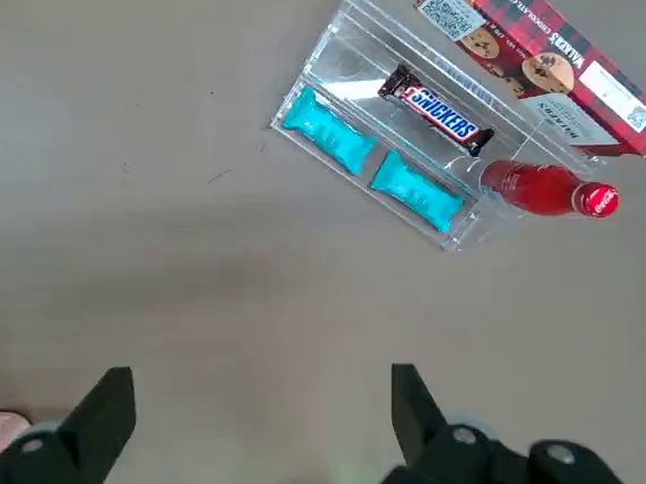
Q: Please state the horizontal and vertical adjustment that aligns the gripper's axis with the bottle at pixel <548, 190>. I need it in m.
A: 0.251 m to the right / 0.045 m up
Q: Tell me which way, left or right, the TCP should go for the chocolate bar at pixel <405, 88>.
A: right
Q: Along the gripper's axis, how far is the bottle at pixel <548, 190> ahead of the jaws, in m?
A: 0.266 m
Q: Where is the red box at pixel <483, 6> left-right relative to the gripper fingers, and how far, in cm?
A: 16.5 cm to the right
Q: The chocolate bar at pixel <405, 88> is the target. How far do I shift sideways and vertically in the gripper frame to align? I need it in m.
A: 0.138 m to the right / 0.156 m up
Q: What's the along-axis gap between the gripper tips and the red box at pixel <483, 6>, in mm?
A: 228 mm
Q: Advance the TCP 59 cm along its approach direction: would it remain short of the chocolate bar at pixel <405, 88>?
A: no
